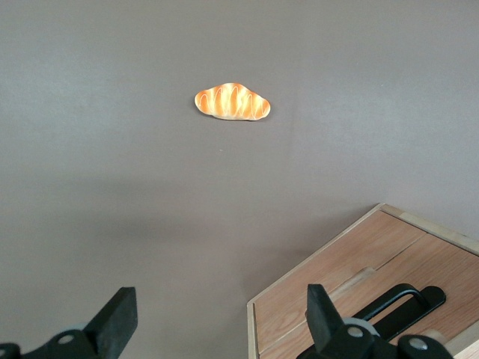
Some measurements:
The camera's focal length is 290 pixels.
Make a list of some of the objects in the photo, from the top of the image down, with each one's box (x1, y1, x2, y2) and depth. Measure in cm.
1. toy bread loaf: [195, 83, 270, 120]; 50.5 cm
2. wooden box: [247, 204, 479, 359]; 43.5 cm

